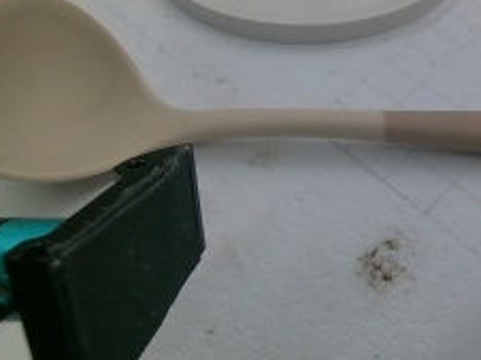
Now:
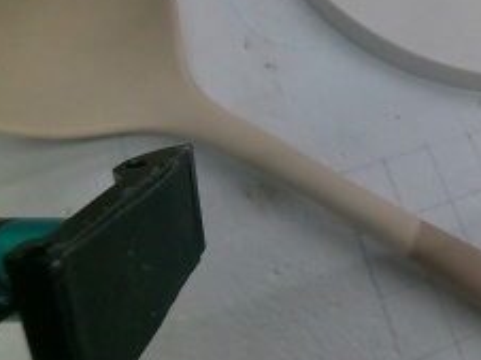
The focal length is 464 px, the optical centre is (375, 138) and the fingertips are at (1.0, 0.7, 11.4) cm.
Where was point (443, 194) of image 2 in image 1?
[391, 102]
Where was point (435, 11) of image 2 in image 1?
out of view
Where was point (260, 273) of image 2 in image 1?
[286, 206]
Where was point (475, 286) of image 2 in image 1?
[442, 134]
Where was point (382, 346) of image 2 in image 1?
[401, 209]
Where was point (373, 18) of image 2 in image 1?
[280, 17]
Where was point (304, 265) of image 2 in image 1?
[317, 187]
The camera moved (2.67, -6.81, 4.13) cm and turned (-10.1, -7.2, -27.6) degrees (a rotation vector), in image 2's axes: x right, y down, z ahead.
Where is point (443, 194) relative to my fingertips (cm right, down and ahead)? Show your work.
Same point in image 1: (391, 102)
Lens distortion: small
Without the rotation = (391, 102) rotated by (10.1, 7.2, 27.6) degrees = (485, 46)
Disparity in y = 46 - 194 = -148 px
Pixels from centre = 46 - 138 = -92 px
Depth = (focal length · move down - pixels from centre · move ahead) / disparity = (464 · (-6.81) - (-92) · 4.13) / (-148) = (-3159.84 - (-379.96)) / (-148) = -2779.88 / (-148) = 18.8 cm
Right of the camera = (x - centre x) · depth / focal length = (443 - 375) · 18.8 / 464 = 2.8 cm
Down from the camera = (y - centre y) · depth / focal length = (194 - 138) · 18.8 / 464 = 2.3 cm
Offset = (right, down, depth) - fingertips = (2.8, 2.3, 18.8) - (1.0, 0.7, 11.4) = (1.8, 1.6, 7.4) cm
Would closing now pinch that exact spot? no
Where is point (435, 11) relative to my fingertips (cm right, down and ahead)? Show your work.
Same point in image 1: out of view, so can't triangulate
Estimated depth ≈ 21.2 cm
Right of the camera = (x - centre x) · depth / focal length = (435 - 375) · 21.2 / 464 = 2.7 cm
Down from the camera = (y - centre y) · depth / focal length = (11 - 138) · 21.2 / 464 = -5.8 cm
Offset = (right, down, depth) - fingertips = (2.7, -5.8, 21.2) - (1.0, 0.7, 11.4) = (1.7, -6.5, 9.8) cm
Would closing now pinch that exact spot? no
